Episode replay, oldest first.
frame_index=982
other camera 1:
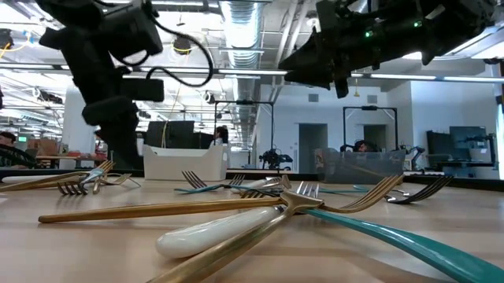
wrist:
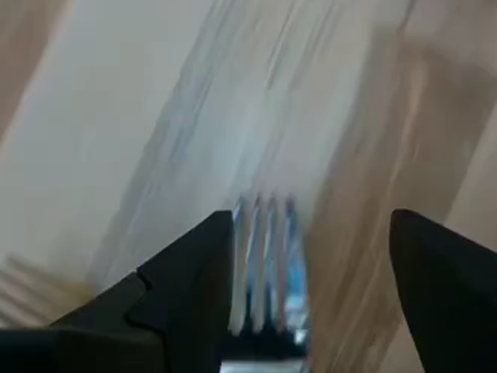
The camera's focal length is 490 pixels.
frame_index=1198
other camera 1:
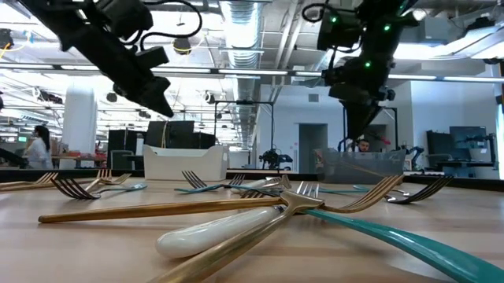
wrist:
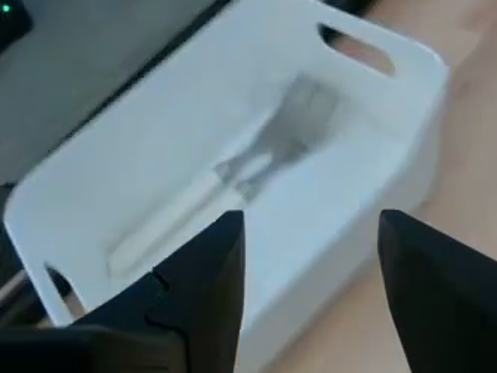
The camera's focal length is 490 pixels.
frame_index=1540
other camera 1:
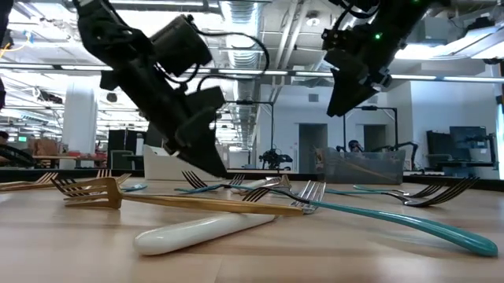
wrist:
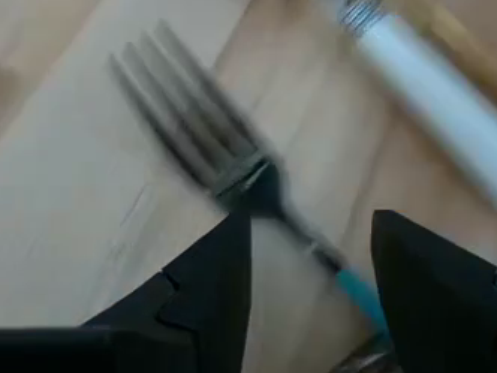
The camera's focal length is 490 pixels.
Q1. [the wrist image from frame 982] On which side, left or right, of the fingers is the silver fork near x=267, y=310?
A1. left

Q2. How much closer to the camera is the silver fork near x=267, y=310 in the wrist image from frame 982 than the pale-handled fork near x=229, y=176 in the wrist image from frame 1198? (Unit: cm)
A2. 17.2

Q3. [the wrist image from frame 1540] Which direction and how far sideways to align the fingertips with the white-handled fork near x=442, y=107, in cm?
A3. right 3.6

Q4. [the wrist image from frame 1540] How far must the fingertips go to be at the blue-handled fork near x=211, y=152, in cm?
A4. 3.8

